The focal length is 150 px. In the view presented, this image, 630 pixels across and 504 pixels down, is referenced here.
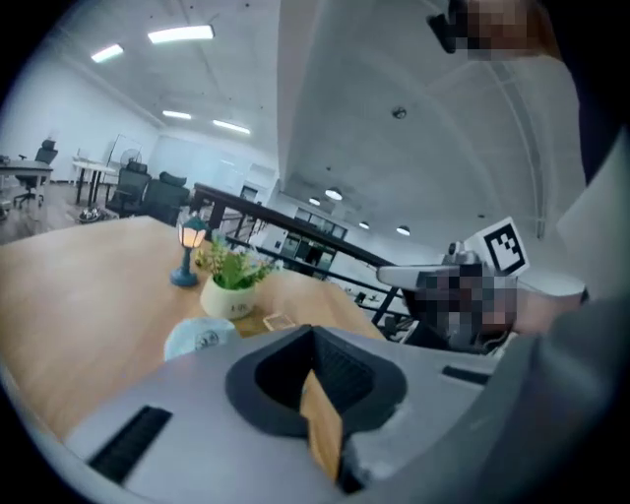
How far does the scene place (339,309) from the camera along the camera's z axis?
571 millimetres

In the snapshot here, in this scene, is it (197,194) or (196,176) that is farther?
(196,176)

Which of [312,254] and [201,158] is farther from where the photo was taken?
[312,254]

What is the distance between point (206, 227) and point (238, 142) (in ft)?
16.584

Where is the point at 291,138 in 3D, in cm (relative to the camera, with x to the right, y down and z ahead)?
(-34.7, -181.3, 200.2)

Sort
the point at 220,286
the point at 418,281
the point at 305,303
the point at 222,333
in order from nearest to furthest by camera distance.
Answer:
the point at 418,281, the point at 222,333, the point at 220,286, the point at 305,303

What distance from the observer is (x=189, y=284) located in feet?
1.028

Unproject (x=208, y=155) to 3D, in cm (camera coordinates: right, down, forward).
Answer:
(-301.2, -279.3, 326.4)

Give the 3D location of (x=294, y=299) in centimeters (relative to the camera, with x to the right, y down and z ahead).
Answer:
(-6.7, 16.7, 51.1)

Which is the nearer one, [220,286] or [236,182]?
[220,286]

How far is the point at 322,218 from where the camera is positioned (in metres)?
6.886

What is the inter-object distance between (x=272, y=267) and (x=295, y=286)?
10.70 inches

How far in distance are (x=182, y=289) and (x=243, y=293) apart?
168 millimetres

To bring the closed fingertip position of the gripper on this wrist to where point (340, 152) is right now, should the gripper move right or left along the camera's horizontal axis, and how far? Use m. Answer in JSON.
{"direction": "right", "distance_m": 0.660}

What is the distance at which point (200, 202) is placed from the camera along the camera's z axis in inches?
27.21

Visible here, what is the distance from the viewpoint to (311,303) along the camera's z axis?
53.2 centimetres

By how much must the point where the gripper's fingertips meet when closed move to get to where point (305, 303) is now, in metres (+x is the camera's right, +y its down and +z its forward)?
(-0.037, 0.129, 0.404)

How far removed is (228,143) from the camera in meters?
3.557

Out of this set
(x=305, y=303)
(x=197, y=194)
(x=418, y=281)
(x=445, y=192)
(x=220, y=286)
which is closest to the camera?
(x=418, y=281)

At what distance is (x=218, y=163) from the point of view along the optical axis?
3473 mm

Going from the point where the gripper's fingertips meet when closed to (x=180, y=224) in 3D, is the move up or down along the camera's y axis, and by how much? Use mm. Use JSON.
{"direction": "up", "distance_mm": 117}

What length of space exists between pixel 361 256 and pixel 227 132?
197.21 inches

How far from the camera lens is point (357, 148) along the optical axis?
9.723 ft

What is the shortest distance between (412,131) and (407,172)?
1.207m

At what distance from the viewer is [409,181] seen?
321.2 cm

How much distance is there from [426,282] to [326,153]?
437.3cm

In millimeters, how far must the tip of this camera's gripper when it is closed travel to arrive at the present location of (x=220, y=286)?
277
